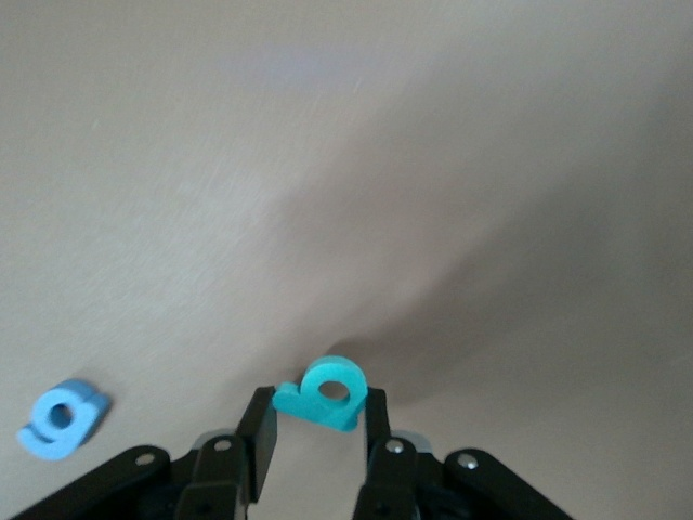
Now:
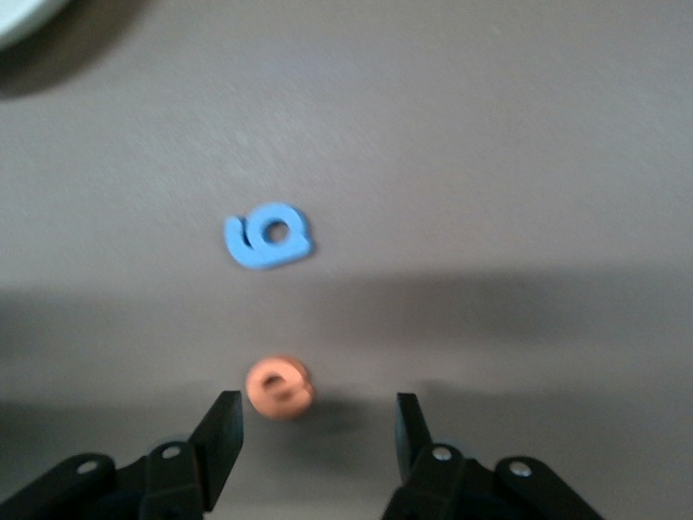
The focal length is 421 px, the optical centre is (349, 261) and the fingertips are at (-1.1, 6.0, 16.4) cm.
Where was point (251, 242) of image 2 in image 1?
[51, 436]
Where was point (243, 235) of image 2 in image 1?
[39, 437]
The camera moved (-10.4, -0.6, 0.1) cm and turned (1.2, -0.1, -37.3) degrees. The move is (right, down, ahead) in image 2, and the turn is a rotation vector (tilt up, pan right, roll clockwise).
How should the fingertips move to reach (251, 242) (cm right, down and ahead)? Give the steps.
In image 1: (51, 436)
Lens distortion: small
Without the rotation = (51, 436) rotated by (-1.2, 0.1, 37.3) degrees = (3, 228)
Disparity in x = 3 − 251 = -248 px
Pixels from centre = 3 − 349 = -346 px
Depth = (focal length × move right − pixels from centre × move ahead) ÷ disparity = (421 × (-10.4) − (-346) × 0.1) ÷ (-248) = (-4378.4 − (-34.6)) ÷ (-248) = -4343.8 ÷ (-248) = 17.5 cm
Right of the camera = (x − centre x) × depth ÷ focal length = (251 − 349) × 17.5 ÷ 421 = -4.1 cm
Down from the camera = (y − centre y) × depth ÷ focal length = (242 − 261) × 17.5 ÷ 421 = -0.8 cm
From the fingertips = (right, down, depth) − fingertips = (-4.1, -0.8, 17.5) − (-1.1, 6.0, 16.4) = (-3.0, -6.8, 1.1) cm
Is that point where the fingertips would close? no
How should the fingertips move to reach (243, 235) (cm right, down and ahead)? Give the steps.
In image 1: (39, 437)
Lens distortion: small
Without the rotation = (39, 437) rotated by (-1.2, 0.1, 37.3) degrees = (-7, 221)
Disparity in x = -7 − 243 = -250 px
Pixels from centre = -7 − 349 = -356 px
Depth = (focal length × move right − pixels from centre × move ahead) ÷ disparity = (421 × (-10.4) − (-356) × 0.1) ÷ (-250) = (-4378.4 − (-35.6)) ÷ (-250) = -4342.8 ÷ (-250) = 17.4 cm
Right of the camera = (x − centre x) × depth ÷ focal length = (243 − 349) × 17.4 ÷ 421 = -4.4 cm
Down from the camera = (y − centre y) × depth ÷ focal length = (235 − 261) × 17.4 ÷ 421 = -1.1 cm
From the fingertips = (right, down, depth) − fingertips = (-4.4, -1.1, 17.4) − (-1.1, 6.0, 16.4) = (-3.3, -7.1, 1.0) cm
Is that point where the fingertips would close? no
